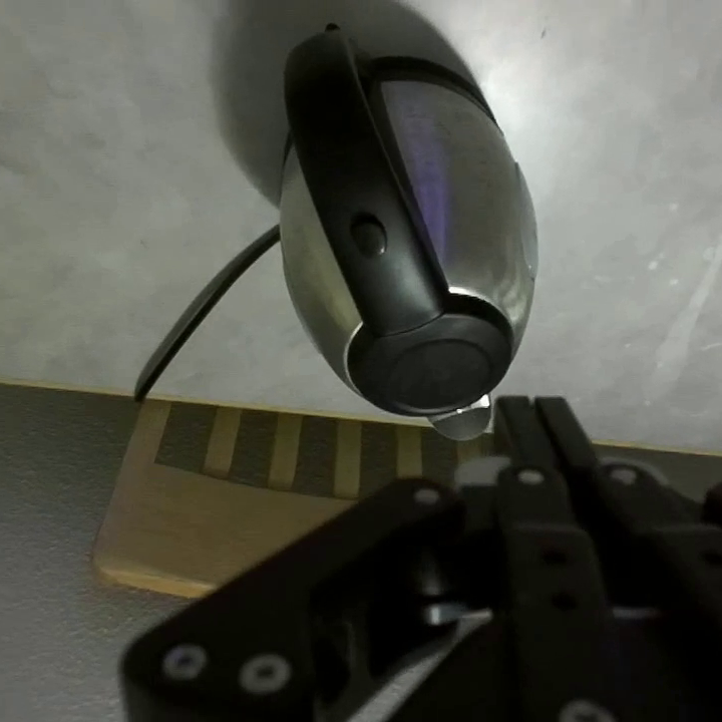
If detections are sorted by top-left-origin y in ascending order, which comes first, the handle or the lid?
The handle.
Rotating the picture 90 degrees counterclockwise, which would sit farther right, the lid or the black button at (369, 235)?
The lid.
